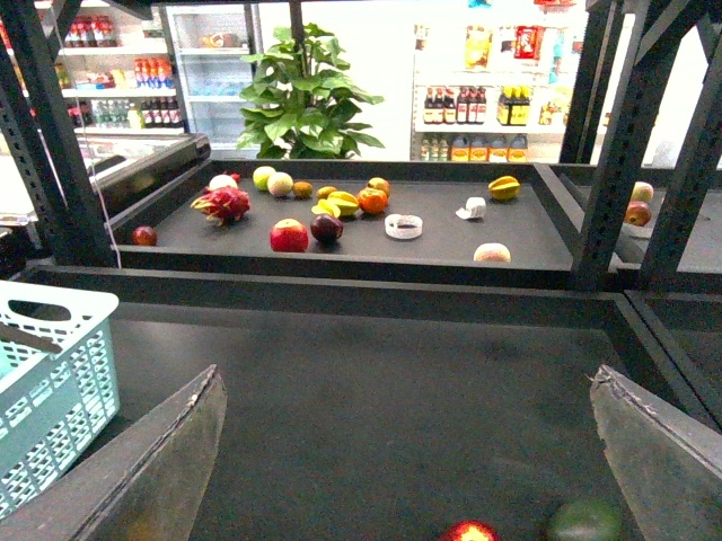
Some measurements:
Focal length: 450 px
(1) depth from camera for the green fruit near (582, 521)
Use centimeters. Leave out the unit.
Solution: 48.2
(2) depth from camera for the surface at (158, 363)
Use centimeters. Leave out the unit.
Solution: 77.7
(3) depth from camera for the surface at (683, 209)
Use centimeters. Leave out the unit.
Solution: 74.5
